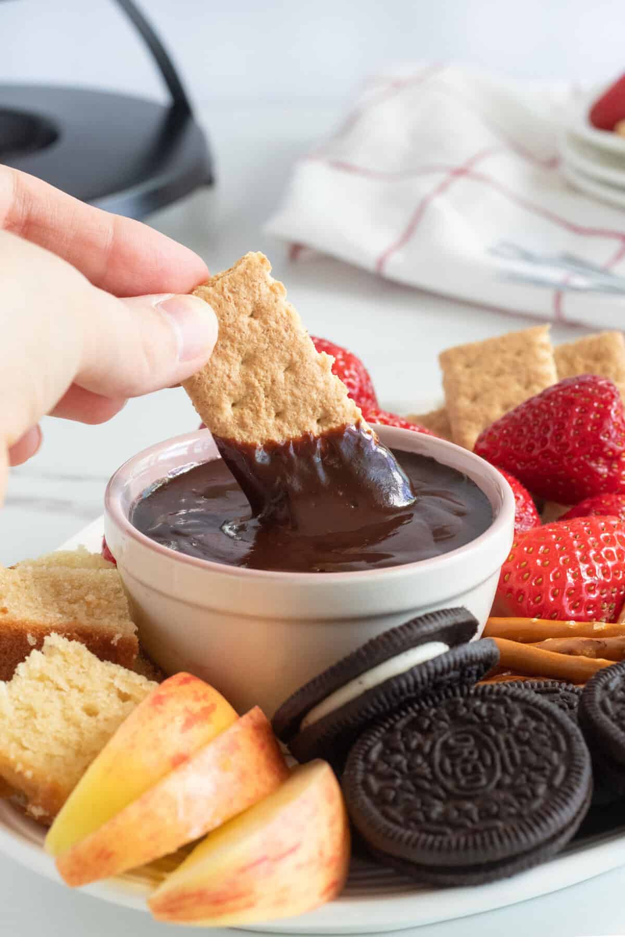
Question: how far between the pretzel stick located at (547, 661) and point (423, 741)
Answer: 0.066 m.

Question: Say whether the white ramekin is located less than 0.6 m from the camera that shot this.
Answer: Yes.

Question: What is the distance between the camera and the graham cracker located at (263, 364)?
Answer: 0.384 m.

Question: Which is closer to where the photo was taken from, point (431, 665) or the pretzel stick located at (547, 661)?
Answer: Point (431, 665).

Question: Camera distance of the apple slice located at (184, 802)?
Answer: 0.317 m.

